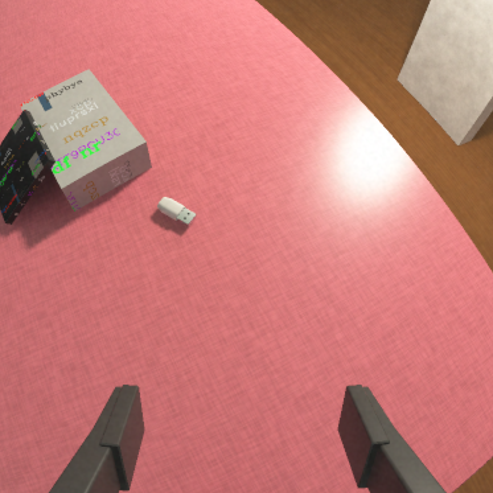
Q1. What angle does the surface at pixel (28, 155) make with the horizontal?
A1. 32 deg.

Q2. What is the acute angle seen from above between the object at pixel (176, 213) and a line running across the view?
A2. 32 deg.

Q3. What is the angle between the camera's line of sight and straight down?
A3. 26 deg.

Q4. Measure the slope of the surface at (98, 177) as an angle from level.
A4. 90 deg.

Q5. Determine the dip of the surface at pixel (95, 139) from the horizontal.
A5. 0 deg.

